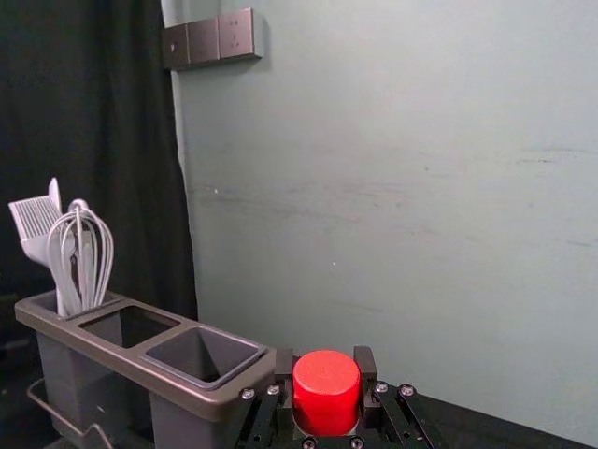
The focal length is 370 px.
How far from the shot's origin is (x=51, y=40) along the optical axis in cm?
73.1

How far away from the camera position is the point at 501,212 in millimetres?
622

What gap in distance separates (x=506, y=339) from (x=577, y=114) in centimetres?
38.9

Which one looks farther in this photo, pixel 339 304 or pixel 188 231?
pixel 188 231

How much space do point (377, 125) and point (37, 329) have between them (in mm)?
603

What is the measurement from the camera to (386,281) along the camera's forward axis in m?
0.74

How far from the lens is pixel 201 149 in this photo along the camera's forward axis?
0.91 meters

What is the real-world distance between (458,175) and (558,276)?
0.755ft

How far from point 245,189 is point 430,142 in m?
0.42

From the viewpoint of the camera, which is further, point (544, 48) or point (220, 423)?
point (544, 48)

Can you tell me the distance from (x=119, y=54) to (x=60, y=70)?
0.418ft

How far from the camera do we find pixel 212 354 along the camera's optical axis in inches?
10.06

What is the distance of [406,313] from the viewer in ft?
2.42

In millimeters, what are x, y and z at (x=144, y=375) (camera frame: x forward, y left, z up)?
(211, 89, -87)

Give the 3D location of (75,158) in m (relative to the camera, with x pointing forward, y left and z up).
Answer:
(0.799, 0.488, 0.146)

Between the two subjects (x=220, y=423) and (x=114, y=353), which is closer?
(x=220, y=423)

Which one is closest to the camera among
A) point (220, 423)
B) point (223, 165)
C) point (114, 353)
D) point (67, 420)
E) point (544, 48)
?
point (220, 423)

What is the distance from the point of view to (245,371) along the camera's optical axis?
21.1cm

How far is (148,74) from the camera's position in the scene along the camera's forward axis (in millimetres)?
853

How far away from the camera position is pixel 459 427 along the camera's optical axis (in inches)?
15.16

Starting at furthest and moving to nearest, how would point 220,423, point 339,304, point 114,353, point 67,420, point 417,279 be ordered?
1. point 339,304
2. point 417,279
3. point 67,420
4. point 114,353
5. point 220,423

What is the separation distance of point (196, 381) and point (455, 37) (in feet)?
2.11

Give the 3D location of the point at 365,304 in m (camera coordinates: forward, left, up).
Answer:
(0.777, -0.143, -0.167)
